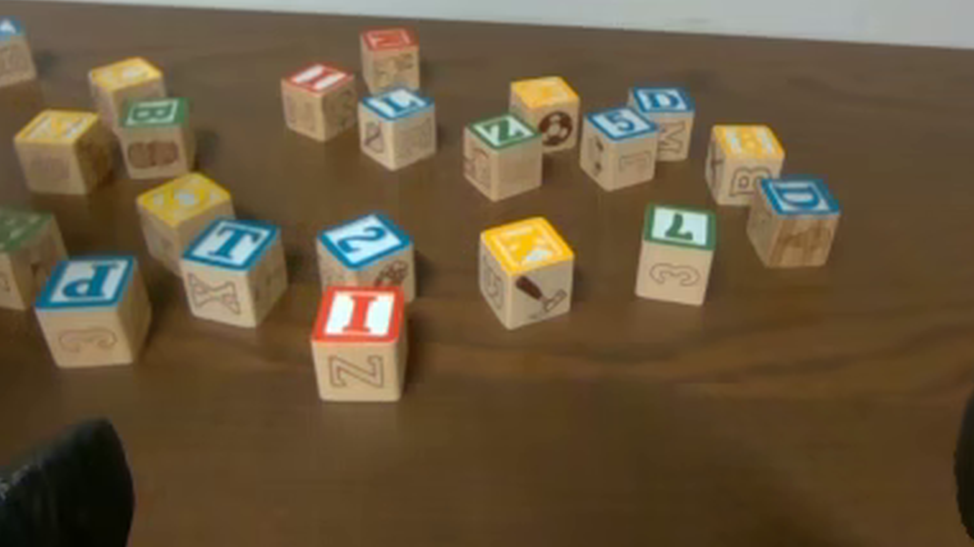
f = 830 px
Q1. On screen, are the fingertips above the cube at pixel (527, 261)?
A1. No.

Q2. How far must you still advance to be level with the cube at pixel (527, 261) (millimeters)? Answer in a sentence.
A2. The fingertips would come level with the cube at pixel (527, 261) after a forward move of 215mm.

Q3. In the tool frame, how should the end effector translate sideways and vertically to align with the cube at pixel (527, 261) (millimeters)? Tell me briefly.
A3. The gripper should go 4mm left and 93mm down.

